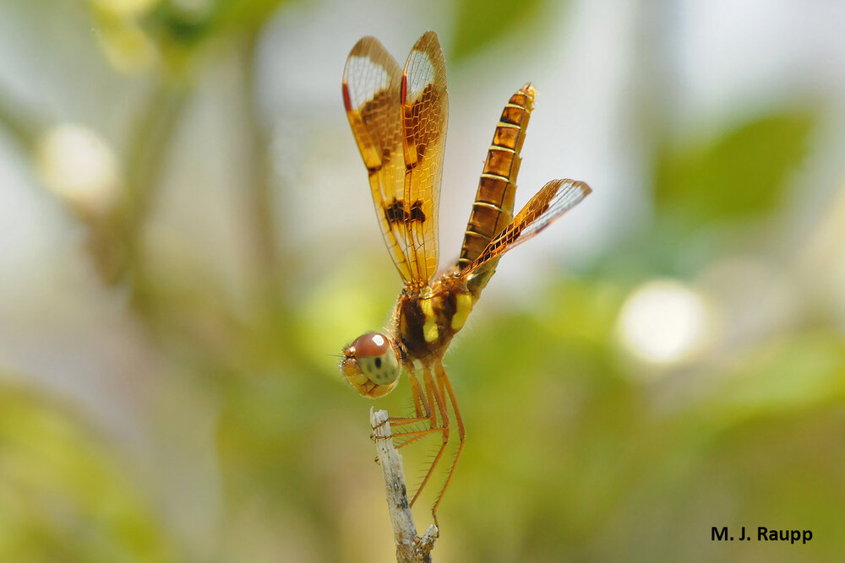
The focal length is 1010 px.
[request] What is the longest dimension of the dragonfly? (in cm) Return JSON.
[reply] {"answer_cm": 3}
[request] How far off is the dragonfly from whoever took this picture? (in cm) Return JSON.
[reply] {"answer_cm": 7}
